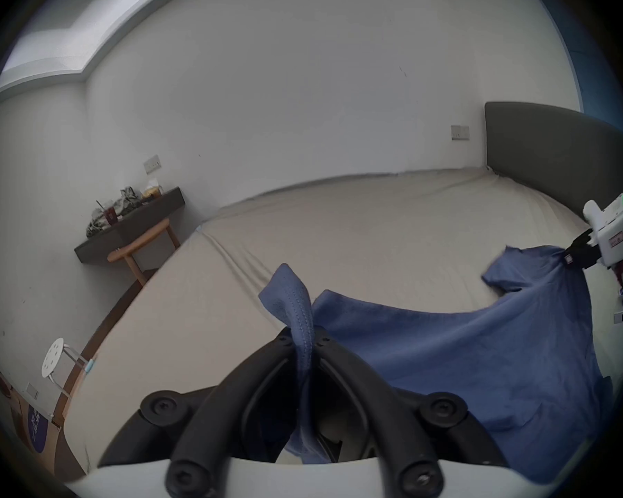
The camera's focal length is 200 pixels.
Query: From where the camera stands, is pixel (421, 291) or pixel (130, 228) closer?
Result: pixel (421, 291)
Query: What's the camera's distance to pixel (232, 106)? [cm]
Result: 90.8
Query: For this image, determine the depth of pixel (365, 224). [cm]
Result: 62.3
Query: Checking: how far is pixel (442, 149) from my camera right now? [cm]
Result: 102.1
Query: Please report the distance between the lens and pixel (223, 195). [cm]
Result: 121.8
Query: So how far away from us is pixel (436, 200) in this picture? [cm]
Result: 67.2
